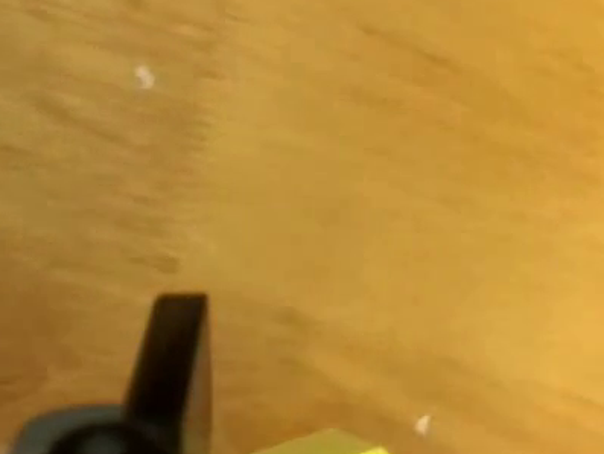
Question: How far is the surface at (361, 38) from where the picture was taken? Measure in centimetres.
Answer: 35.9 centimetres

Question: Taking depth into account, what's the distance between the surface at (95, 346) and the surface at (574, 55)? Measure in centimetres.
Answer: 19.1 centimetres

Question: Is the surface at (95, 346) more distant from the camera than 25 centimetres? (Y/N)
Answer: Y

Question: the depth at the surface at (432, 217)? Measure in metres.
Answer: 0.363 metres

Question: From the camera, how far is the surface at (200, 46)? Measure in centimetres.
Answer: 34.1 centimetres

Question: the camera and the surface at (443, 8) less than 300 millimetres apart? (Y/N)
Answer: N

